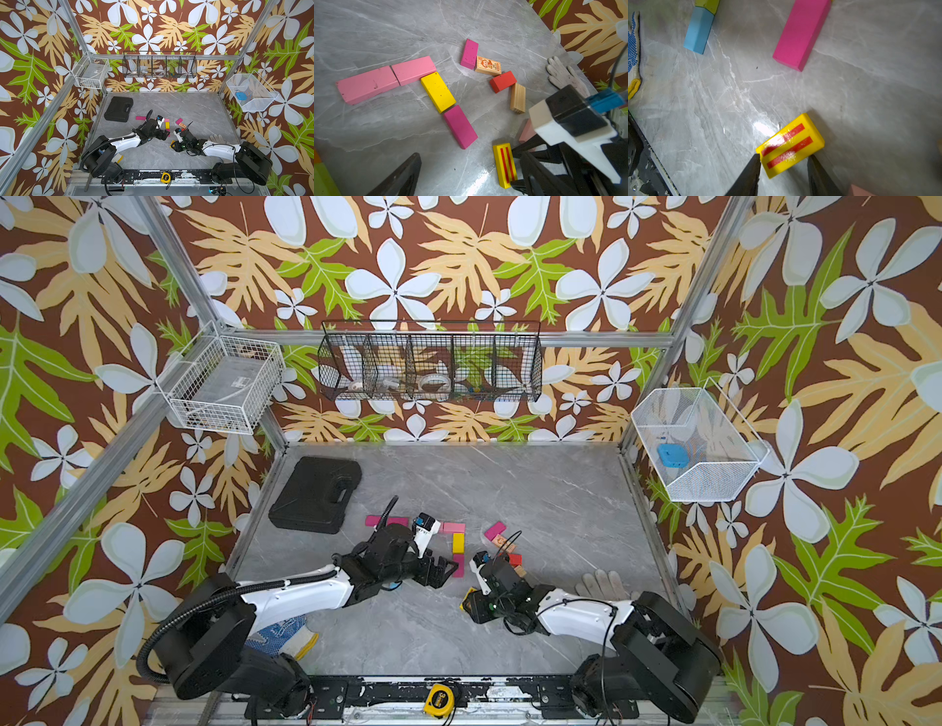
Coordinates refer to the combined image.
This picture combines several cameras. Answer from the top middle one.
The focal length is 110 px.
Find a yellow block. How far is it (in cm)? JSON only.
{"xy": [437, 91], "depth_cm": 17.7}
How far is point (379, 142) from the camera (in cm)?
14.2
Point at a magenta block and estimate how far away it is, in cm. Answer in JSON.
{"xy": [459, 126], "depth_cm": 17.2}
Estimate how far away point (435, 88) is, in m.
0.18
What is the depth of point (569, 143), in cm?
9.9
